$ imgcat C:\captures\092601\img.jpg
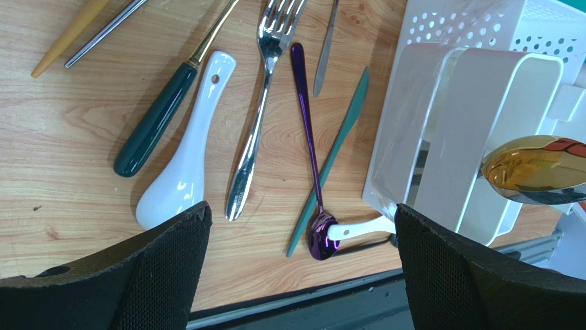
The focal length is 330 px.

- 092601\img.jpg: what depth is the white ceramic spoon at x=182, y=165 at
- Roughly 9.0 in
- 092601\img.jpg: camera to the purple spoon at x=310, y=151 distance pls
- Roughly 11.4 in
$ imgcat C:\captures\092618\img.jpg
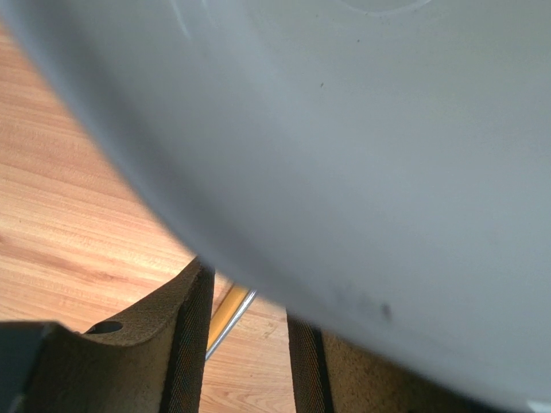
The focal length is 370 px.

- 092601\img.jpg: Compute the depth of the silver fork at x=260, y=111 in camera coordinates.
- Roughly 10.0 in
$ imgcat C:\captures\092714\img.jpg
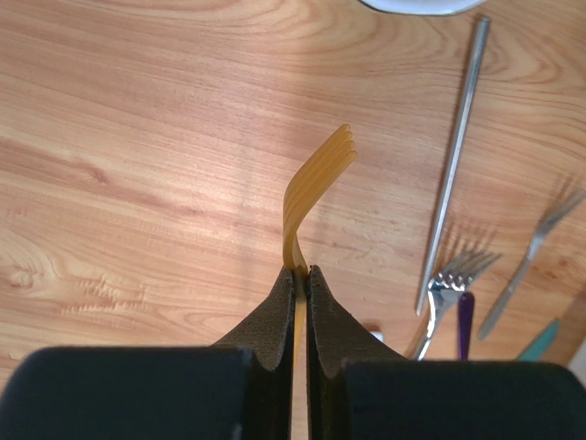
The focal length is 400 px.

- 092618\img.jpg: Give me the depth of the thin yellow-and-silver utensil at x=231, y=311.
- Roughly 7.6 in
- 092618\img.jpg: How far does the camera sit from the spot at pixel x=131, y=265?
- Roughly 6.9 in
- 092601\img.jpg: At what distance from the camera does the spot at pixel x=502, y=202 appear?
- Roughly 8.6 in
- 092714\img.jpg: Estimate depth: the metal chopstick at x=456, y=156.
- Roughly 8.9 in
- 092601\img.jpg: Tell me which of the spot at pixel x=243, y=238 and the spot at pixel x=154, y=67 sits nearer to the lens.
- The spot at pixel x=154, y=67
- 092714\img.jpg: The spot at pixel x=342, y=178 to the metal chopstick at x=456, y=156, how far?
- Roughly 2.6 in
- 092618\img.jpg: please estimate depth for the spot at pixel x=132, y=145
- Roughly 5.5 in
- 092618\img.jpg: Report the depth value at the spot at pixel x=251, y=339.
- Roughly 8.1 in
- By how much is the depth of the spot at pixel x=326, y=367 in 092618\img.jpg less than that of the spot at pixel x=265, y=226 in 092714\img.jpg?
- 7.3 in
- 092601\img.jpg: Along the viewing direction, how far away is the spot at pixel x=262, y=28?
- Roughly 9.1 in
